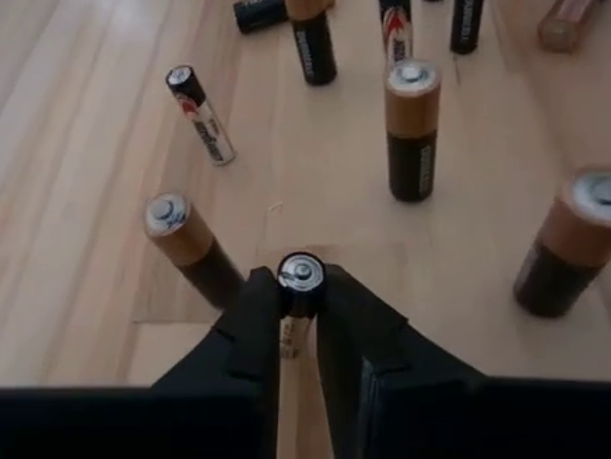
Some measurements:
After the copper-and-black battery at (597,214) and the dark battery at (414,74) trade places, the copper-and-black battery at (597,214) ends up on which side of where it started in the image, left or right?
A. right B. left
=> B.
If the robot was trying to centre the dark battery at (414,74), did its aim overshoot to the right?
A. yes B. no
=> B.
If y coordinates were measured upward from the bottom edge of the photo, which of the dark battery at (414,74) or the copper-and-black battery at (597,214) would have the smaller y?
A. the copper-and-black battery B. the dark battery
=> A.
